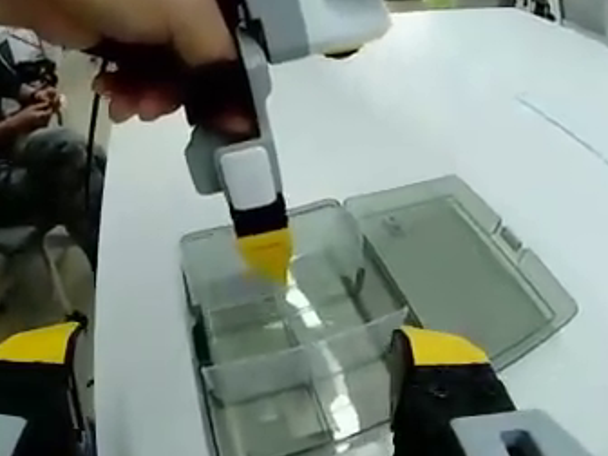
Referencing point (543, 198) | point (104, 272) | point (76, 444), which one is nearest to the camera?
point (76, 444)

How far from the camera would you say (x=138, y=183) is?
0.372 m

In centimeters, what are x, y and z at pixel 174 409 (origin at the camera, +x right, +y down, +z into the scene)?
(-7.3, 11.6, 20.8)

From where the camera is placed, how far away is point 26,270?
1217 millimetres

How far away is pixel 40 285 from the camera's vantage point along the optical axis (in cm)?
117.5

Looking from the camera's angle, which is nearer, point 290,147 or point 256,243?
point 256,243

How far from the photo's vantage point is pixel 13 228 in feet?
2.663

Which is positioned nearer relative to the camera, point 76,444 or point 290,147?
point 76,444

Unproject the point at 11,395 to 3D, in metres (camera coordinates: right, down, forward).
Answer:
(-0.063, 0.043, 0.063)

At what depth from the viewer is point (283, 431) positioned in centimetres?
20.2

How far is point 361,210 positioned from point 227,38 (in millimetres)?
182

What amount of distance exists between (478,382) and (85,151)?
0.869m

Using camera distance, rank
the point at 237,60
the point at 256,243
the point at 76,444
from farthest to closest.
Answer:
the point at 256,243 > the point at 237,60 > the point at 76,444

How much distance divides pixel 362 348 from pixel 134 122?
0.429 meters

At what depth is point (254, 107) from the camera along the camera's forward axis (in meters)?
0.147

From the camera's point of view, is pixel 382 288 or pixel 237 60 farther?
pixel 382 288

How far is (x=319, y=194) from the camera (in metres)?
0.353

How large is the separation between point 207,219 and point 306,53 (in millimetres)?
219

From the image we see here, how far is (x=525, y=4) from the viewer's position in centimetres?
301.5

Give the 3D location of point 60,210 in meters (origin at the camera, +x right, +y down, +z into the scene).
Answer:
(-0.592, -0.024, 0.804)

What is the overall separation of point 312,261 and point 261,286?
1.74 inches

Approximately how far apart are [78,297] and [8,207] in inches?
19.31

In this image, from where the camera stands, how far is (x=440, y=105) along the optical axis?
0.475 meters
